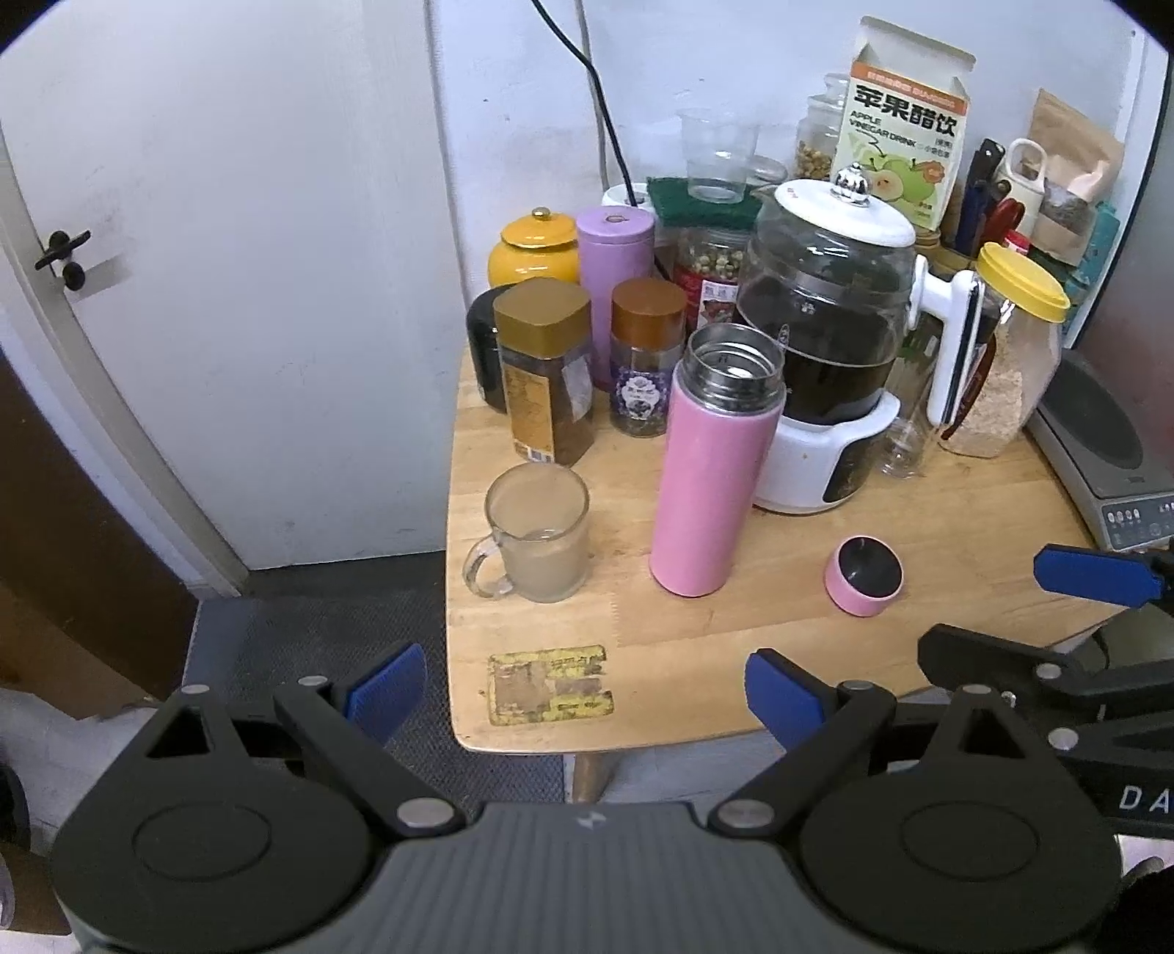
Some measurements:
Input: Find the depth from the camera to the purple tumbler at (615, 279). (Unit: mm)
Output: It's roughly 439 millimetres from the lens.
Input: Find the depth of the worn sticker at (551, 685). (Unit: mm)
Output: It's roughly 370 millimetres from the lens.
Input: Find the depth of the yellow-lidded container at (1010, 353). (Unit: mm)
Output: It's roughly 402 millimetres from the lens.
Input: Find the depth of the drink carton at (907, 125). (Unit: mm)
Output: It's roughly 302 millimetres from the lens.
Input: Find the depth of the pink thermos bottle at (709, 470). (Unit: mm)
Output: It's roughly 298 millimetres from the lens.
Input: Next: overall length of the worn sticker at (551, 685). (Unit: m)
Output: 0.079 metres, roughly.
